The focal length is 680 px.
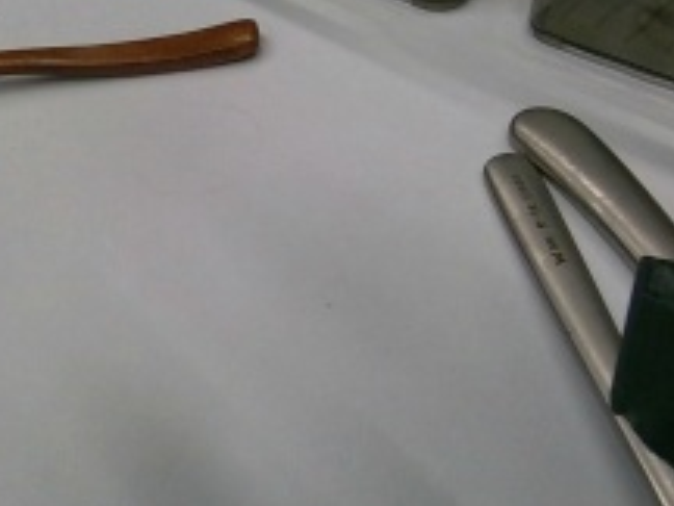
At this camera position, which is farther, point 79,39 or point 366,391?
point 79,39

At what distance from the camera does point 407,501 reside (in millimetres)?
134

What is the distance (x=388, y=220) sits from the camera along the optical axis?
176mm

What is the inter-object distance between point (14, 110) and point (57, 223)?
5.8 cm

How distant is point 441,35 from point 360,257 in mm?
91

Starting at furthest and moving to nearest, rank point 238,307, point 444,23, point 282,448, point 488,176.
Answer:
point 444,23 > point 488,176 > point 238,307 > point 282,448

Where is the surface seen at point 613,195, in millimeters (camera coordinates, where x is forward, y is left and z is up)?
(172, -63, 14)

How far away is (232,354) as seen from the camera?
153 mm

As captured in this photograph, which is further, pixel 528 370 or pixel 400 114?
pixel 400 114

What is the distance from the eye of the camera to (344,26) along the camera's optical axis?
227mm

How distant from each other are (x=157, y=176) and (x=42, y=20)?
10.6cm

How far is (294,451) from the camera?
140 millimetres

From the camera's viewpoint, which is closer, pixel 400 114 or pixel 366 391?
pixel 366 391

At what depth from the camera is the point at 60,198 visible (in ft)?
0.606

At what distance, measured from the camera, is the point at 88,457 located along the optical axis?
5.47 inches

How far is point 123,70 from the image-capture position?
0.215m

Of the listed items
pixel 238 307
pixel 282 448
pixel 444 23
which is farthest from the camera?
pixel 444 23

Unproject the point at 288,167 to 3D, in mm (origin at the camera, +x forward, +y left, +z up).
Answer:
(188, 14, 24)

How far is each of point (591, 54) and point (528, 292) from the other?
0.289 feet

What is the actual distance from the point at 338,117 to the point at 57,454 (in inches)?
4.68

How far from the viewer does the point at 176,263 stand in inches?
6.67

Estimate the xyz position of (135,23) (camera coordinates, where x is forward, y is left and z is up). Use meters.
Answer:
(0.237, 0.074, 0.084)

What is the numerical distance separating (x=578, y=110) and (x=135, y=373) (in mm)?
137
